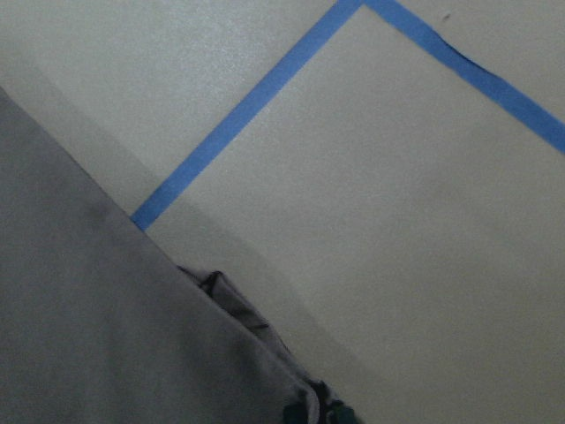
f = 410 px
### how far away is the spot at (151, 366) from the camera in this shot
0.174 m.

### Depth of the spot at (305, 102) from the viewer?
0.185 m.

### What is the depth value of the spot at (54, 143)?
0.202 m.

